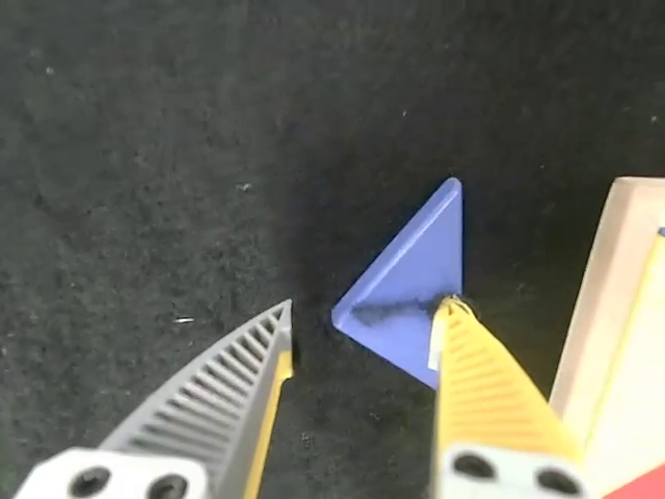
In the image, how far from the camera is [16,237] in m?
0.112

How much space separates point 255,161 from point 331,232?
0.079ft

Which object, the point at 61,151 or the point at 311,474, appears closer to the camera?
the point at 61,151

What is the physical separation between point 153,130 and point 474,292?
84 mm

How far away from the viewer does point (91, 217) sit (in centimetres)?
11.0

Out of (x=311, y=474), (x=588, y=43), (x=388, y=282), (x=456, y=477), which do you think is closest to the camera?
(x=456, y=477)

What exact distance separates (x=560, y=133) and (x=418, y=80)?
0.109ft

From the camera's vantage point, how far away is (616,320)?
0.120 meters

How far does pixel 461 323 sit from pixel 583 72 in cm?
6.0

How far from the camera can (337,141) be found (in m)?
0.103

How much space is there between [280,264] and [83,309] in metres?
0.051

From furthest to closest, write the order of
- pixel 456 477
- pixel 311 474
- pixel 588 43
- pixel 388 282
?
pixel 311 474 > pixel 388 282 > pixel 588 43 > pixel 456 477

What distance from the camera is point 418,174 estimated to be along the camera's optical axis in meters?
0.106

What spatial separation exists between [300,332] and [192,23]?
0.246ft

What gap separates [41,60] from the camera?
0.326 feet

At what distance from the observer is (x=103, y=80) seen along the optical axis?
10.0 centimetres

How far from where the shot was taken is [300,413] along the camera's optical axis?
13.3 cm

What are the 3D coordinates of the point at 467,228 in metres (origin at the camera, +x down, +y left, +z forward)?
(-0.004, -0.034, 0.111)

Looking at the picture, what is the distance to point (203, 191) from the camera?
10.7 centimetres

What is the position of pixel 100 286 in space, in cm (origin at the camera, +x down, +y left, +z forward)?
(1.1, 5.5, 11.7)

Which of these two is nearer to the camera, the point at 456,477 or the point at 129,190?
the point at 456,477

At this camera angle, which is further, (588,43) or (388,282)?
(388,282)

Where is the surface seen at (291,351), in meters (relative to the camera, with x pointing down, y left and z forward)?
(0.027, 0.008, 0.119)
